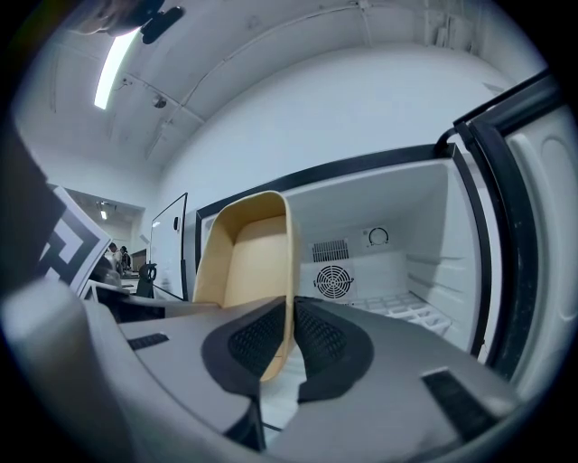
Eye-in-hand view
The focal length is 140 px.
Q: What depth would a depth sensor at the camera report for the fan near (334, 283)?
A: 31.2 centimeters
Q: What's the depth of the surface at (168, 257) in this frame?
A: 104.7 centimeters
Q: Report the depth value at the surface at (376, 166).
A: 12.2 centimeters
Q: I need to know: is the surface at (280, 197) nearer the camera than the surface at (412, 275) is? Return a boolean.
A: true
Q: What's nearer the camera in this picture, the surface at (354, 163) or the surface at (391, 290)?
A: the surface at (354, 163)
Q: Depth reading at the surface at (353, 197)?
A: 17.1 centimeters
